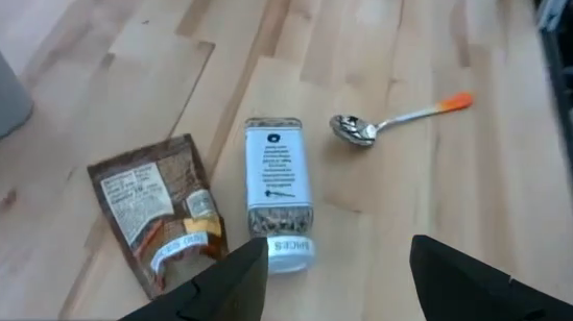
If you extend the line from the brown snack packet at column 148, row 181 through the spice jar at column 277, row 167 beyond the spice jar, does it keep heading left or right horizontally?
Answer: right
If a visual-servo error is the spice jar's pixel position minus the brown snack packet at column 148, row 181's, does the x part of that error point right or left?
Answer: right
